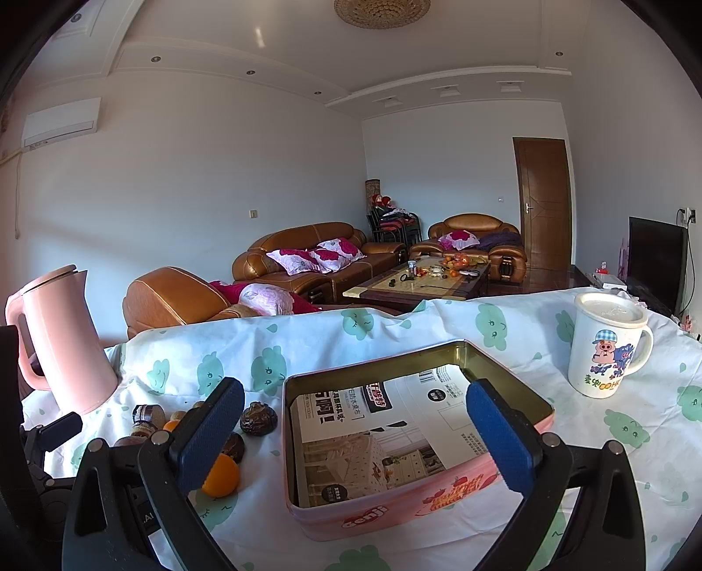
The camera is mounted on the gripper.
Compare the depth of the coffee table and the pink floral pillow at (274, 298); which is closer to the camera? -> The pink floral pillow.
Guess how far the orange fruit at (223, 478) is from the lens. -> 15.5 centimeters.
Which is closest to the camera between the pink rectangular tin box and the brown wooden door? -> The pink rectangular tin box.
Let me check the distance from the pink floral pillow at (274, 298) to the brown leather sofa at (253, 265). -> 124.6 centimeters.
